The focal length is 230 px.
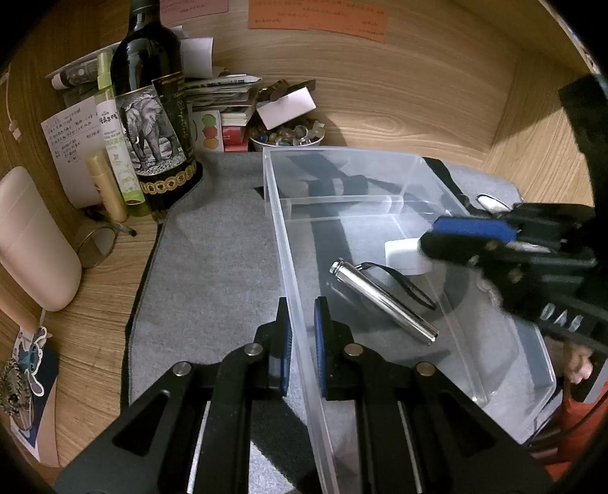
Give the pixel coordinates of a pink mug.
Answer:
[30, 243]

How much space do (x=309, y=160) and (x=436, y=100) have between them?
12.57 inches

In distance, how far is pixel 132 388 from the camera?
114 millimetres

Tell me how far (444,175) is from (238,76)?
0.346 meters

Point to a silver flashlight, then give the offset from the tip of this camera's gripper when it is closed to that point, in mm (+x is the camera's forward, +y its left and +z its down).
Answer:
(384, 300), offset (37, -61, 3)

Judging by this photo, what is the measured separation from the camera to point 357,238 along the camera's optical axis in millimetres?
227

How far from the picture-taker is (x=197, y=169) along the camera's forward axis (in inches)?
8.43

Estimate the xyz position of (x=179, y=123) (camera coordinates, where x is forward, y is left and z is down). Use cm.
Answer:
(16.0, 10.8, -11.0)

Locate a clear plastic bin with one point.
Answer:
(342, 151)

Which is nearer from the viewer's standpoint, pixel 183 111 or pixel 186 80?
pixel 183 111

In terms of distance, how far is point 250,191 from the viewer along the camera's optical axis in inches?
9.62

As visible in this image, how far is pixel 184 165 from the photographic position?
0.621ft

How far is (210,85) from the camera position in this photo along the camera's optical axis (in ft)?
0.634

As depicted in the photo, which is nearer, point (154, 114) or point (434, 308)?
point (154, 114)

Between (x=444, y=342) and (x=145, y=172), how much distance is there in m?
0.298

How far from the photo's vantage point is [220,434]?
42 millimetres

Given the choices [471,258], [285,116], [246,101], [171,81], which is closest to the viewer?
[471,258]

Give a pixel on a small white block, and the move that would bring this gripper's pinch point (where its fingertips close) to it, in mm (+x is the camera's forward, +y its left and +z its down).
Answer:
[402,254], offset (51, -81, -31)

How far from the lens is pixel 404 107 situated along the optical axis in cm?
32.0

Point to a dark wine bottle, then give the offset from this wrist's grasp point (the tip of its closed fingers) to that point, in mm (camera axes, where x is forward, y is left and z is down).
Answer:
(151, 113), offset (2, 120, -142)

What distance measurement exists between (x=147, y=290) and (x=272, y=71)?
0.321 metres

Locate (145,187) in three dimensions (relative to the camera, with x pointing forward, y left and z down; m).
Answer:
(0.177, 0.149, -0.059)
